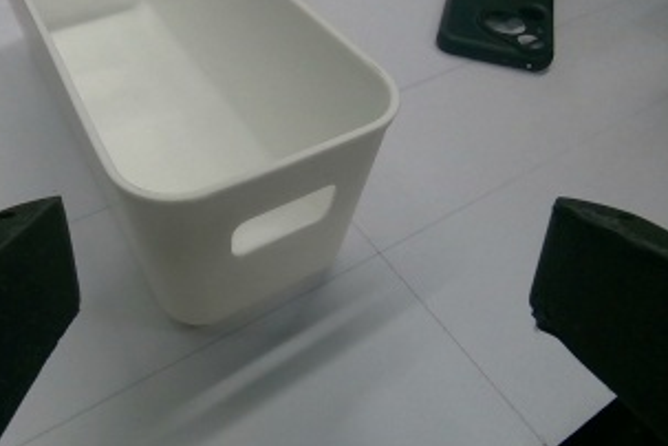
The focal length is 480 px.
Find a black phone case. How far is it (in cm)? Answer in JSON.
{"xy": [494, 29], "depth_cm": 33.3}
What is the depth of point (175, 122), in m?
0.280
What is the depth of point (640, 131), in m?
0.295
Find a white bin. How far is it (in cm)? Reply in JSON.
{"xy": [230, 104], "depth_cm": 28.4}
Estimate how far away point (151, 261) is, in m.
0.163
